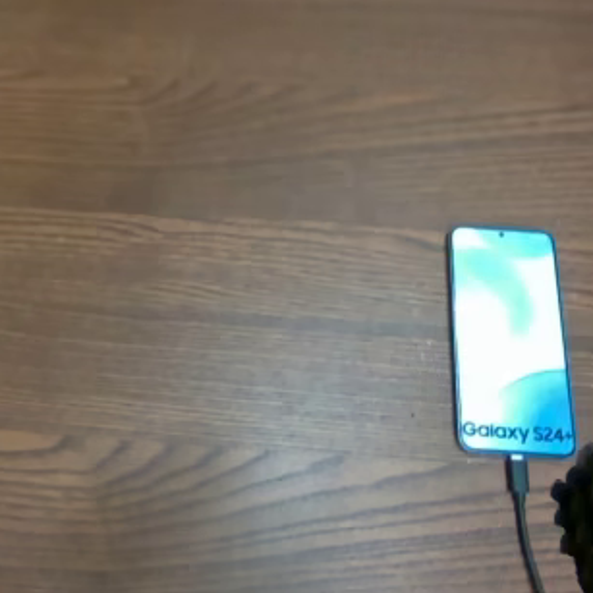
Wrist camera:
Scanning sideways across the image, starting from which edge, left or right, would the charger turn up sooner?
right

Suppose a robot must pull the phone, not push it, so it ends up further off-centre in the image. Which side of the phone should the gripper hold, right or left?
right

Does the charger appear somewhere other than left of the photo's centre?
yes

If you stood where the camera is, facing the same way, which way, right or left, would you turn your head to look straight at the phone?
right

